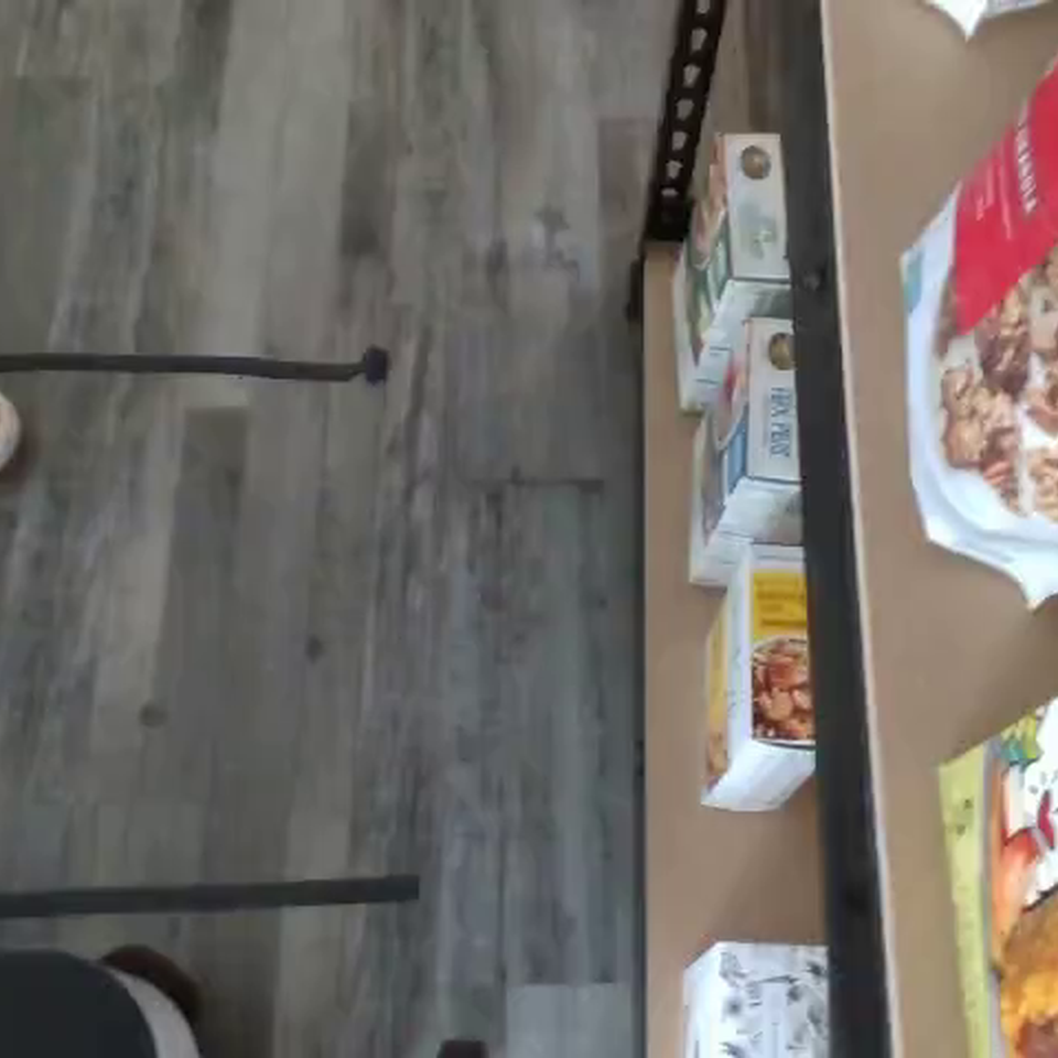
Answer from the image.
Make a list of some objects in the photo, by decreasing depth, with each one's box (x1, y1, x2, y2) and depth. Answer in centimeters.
- small white box: [672, 134, 791, 412]; 91.4 cm
- small white box: [690, 320, 802, 586]; 88.2 cm
- small white box: [701, 544, 816, 811]; 81.1 cm
- small white box: [683, 943, 831, 1058]; 76.6 cm

